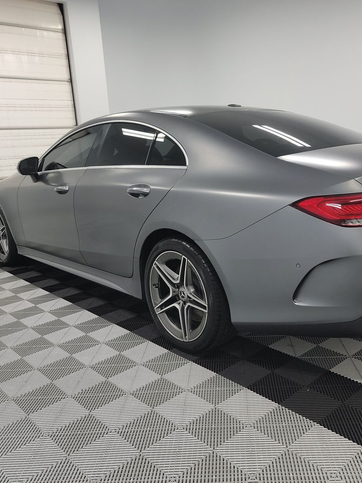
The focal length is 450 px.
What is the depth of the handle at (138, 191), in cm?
255.7
